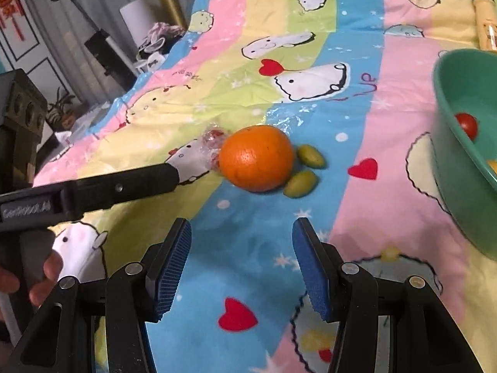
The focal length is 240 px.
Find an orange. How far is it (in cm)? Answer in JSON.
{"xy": [256, 157], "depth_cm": 18.7}
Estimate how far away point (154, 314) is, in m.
0.063
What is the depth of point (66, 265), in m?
0.207
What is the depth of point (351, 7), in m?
0.438
